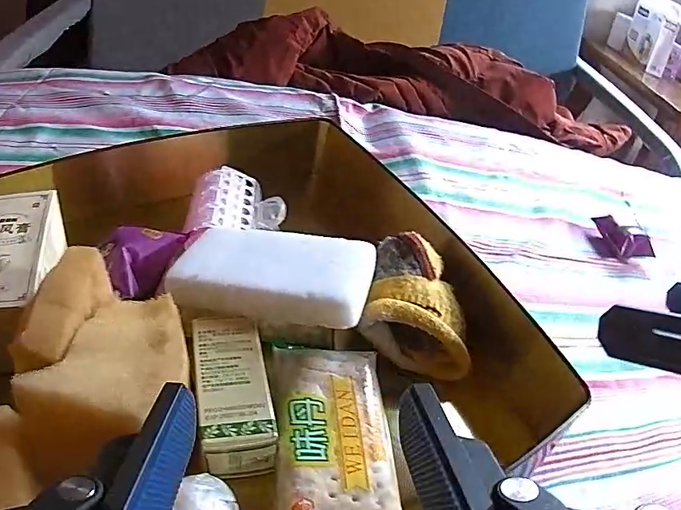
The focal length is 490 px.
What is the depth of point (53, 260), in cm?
24.6
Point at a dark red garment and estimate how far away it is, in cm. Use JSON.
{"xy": [404, 73], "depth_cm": 64.0}
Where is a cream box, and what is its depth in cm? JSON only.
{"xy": [3, 249], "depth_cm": 23.0}
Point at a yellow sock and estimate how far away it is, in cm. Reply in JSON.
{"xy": [419, 316], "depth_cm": 24.1}
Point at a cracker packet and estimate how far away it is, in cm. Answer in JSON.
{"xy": [335, 439], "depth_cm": 20.0}
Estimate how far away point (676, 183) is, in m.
0.573
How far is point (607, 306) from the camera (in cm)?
34.1
